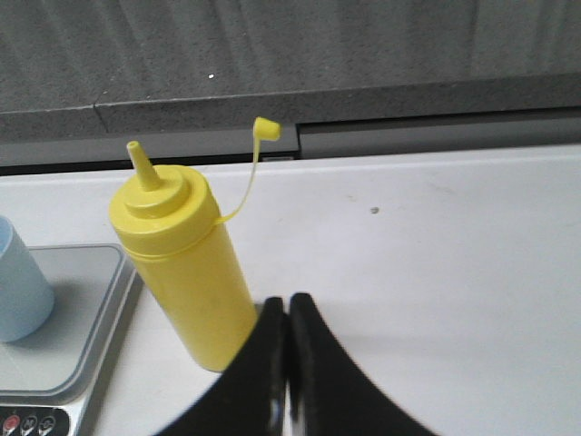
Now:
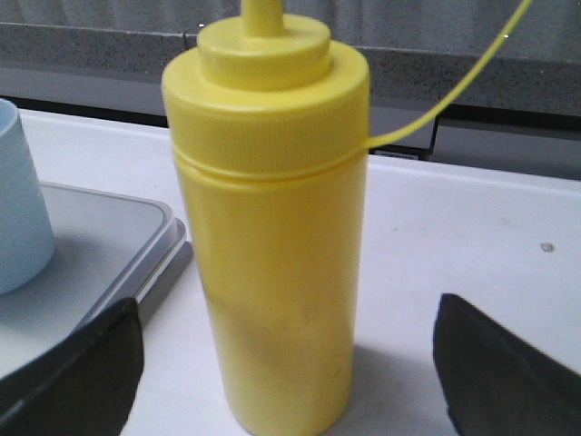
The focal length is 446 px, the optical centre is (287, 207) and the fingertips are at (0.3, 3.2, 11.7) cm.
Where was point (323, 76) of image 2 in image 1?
[186, 201]
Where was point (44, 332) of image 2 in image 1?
[69, 349]
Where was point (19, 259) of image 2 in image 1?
[35, 310]
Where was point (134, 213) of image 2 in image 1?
[98, 256]
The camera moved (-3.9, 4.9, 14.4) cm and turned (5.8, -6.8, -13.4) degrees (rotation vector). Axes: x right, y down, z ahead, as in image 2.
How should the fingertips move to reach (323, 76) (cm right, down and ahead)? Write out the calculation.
Match in image 1: (186, 201)
Lens distortion: small
Corrected for the turn = (186, 201) rotated by (-5.8, 6.8, 13.4) degrees = (239, 229)
Parallax in y = 229 - 76 = 153 px
Pixels from centre = 229 - 207 = 22 px
Depth = (focal length * move down - pixels from centre * move ahead) / parallax = (446 * 4.9 - 22 * 14.4) / 153 = (2185.4 - 316.8) / 153 = 1868.6 / 153 = 12.2 cm
Right of the camera = (x - centre x) * depth / focal length = (323 - 287) * 12.2 / 446 = 1.0 cm
Down from the camera = (y - centre y) * depth / focal length = (76 - 207) * 12.2 / 446 = -3.6 cm
Offset = (right, down, depth) - fingertips = (1.0, -3.6, 12.2) - (0.3, 3.2, 11.7) = (0.7, -6.8, 0.5) cm
Would closing now pinch that exact spot? no
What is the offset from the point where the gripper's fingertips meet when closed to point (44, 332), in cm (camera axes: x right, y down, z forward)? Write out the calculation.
Match in image 1: (69, 349)
Lens distortion: small
Corrected for the turn = (69, 349) rotated by (-5.8, 6.8, 13.4) degrees = (94, 343)
Parallax in x = 94 - 44 = 50 px
Pixels from centre = 94 - 287 = -193 px
Depth = (focal length * move right - pixels from centre * move ahead) / parallax = (446 * (-3.9) - (-193) * 14.4) / 50 = (-1739.4 - (-2779.2)) / 50 = 1039.8 / 50 = 20.8 cm
Right of the camera = (x - centre x) * depth / focal length = (44 - 287) * 20.8 / 446 = -11.3 cm
Down from the camera = (y - centre y) * depth / focal length = (332 - 207) * 20.8 / 446 = 5.8 cm
Offset = (right, down, depth) - fingertips = (-11.3, 5.8, 20.8) - (0.3, 3.2, 11.7) = (-11.6, 2.6, 9.1) cm
Would closing now pinch that exact spot? no
